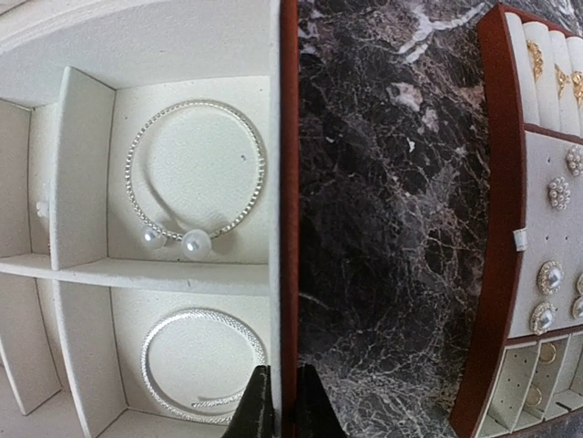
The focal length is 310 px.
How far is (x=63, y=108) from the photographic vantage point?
3.53 inches

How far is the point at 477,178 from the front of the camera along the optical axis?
0.123m

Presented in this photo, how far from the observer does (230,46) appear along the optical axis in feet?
0.304

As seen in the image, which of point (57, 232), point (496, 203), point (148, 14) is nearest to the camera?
point (148, 14)

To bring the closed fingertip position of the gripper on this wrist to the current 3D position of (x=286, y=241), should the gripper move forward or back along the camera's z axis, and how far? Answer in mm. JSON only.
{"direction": "back", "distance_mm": 24}

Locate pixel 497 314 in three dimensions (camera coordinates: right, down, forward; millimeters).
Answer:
(92, 41, 109)

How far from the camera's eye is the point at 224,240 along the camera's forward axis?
12.1 cm

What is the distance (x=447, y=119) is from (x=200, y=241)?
118 mm

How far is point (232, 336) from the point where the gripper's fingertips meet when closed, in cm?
3.7

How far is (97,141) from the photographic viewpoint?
112mm

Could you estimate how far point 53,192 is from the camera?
0.297ft

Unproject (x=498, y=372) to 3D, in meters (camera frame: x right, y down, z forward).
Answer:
(0.097, 0.068, 0.105)

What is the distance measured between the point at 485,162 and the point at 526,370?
0.102m

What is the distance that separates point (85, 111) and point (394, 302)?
152mm

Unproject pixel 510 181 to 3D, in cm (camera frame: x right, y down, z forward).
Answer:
(9.5, -1.6, 10.6)

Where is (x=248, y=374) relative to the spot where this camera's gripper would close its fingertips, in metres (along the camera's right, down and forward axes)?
(-0.016, 0.015, 0.030)

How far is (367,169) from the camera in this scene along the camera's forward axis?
125 mm

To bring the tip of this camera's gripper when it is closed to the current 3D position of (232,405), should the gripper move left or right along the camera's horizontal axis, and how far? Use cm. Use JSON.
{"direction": "left", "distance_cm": 2.4}

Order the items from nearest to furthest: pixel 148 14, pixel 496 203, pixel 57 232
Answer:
pixel 148 14 < pixel 57 232 < pixel 496 203

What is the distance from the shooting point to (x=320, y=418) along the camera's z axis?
0.208 feet

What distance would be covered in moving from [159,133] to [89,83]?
3.8cm

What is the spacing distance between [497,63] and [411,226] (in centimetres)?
8.7

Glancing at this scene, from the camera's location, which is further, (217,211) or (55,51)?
(217,211)

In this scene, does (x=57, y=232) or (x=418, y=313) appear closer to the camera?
(x=57, y=232)

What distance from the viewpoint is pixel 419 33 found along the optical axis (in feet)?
0.394
